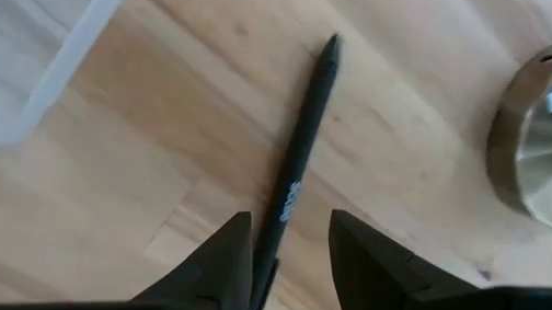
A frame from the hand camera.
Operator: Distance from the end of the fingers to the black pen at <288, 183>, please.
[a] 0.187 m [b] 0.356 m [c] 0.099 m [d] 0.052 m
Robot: d
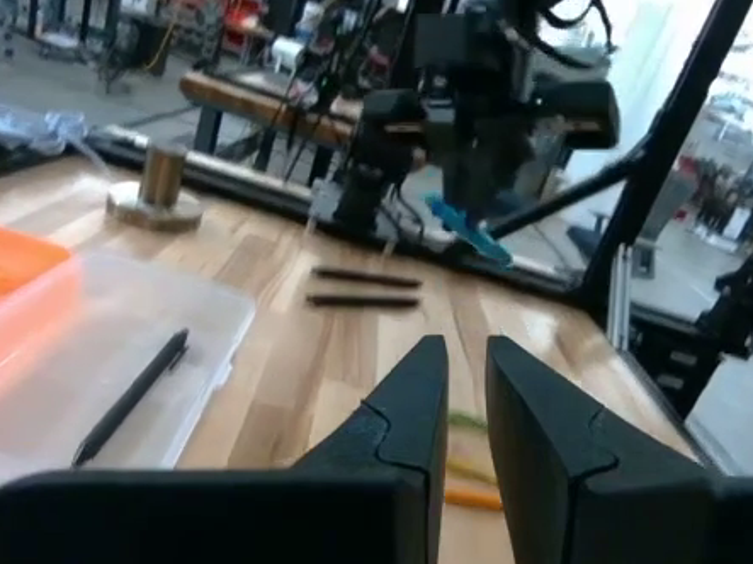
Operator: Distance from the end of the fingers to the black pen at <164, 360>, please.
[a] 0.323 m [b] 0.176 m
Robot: a
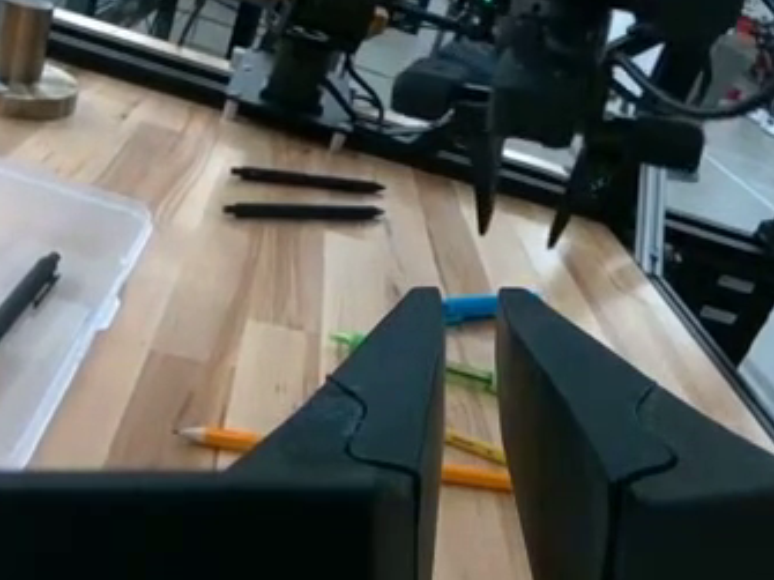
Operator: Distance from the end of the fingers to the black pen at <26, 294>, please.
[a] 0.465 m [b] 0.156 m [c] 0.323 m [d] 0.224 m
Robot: c
